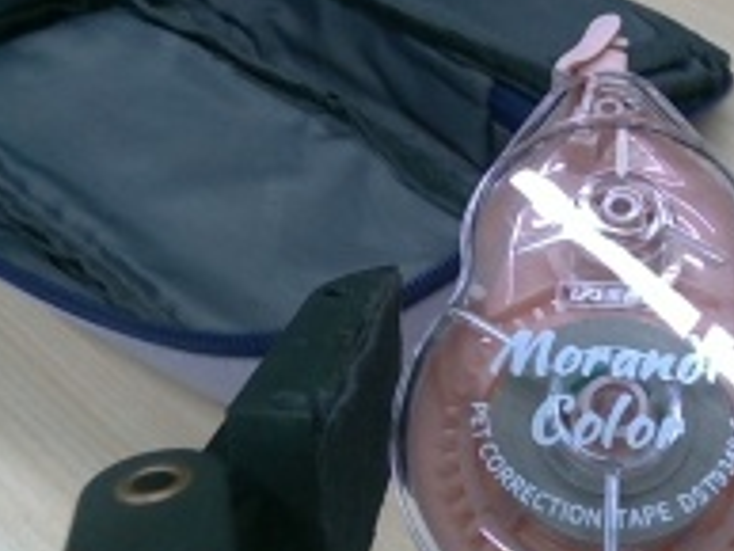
Query: Compute the depth of the tape dispenser at (610, 423) in camera coordinates. (Unit: cm)
Result: about 7.7 centimetres
Query: Next, the distance between the spot at pixel (591, 336) and the tape dispenser at (610, 423). (Unit: cm)
Result: about 0.9 centimetres
Query: Report the depth value at the spot at pixel (720, 66). (Unit: cm)
Result: about 26.4 centimetres
Query: What's the camera's distance to the spot at pixel (591, 336), in cm?
Result: about 8.1 centimetres
Query: How far does the camera sit from the spot at pixel (648, 355), in cm?
Result: about 7.9 centimetres
Query: Checking: how far is the spot at pixel (648, 355) from the spot at pixel (47, 290), in cm?
Result: about 16.9 centimetres
